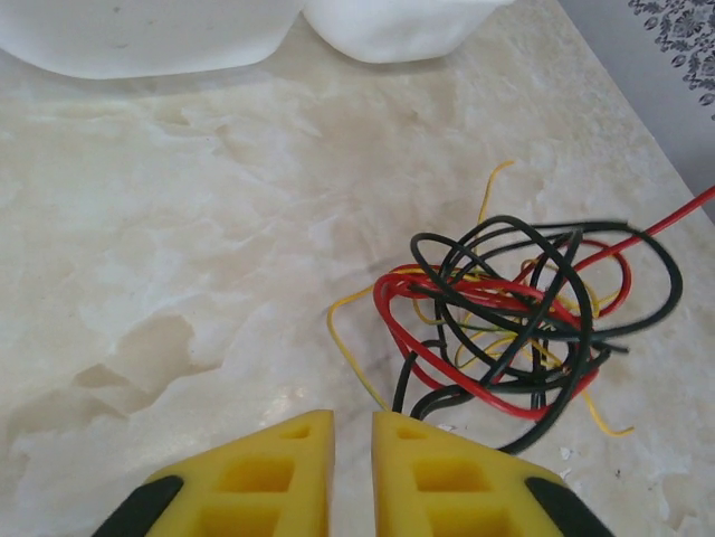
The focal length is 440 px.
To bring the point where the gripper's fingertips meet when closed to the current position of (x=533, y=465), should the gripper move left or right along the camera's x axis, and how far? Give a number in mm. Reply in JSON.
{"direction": "right", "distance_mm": 28}

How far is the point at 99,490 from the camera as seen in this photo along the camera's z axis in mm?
130

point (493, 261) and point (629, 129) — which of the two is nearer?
point (493, 261)

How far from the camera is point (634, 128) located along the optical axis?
1.607 ft

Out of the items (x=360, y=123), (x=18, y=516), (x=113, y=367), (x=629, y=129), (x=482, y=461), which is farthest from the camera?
(x=629, y=129)

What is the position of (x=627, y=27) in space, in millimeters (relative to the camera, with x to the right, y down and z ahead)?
(362, -319, 567)

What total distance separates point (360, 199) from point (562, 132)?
0.258 m

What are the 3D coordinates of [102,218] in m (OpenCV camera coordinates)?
(-0.092, -0.020, 0.162)

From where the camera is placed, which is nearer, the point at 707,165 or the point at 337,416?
the point at 337,416

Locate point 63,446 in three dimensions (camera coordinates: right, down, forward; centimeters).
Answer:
(-8.6, 5.2, 13.0)

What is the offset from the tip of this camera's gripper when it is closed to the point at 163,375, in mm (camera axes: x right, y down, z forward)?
(-65, 1, 58)

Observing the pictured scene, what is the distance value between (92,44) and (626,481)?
13.07 inches

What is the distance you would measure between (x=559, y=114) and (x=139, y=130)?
0.367 metres

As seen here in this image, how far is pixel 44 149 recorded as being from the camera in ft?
0.531

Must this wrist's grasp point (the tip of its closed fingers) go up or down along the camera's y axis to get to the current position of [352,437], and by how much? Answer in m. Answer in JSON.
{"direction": "down", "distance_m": 0.032}

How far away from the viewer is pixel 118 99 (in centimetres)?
18.5

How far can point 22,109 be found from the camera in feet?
0.538

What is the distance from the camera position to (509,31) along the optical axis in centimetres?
42.4

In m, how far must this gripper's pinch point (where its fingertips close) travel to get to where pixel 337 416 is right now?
0.086

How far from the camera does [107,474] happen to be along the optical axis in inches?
5.21

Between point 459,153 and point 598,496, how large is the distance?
0.710 ft

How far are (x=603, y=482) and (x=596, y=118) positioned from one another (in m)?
0.361

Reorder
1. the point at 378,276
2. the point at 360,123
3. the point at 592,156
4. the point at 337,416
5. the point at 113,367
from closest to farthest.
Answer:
the point at 113,367
the point at 337,416
the point at 378,276
the point at 360,123
the point at 592,156

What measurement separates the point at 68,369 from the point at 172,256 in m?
0.053

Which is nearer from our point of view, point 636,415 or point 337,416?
point 337,416

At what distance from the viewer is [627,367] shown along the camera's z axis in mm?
291

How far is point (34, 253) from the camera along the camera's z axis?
0.481ft
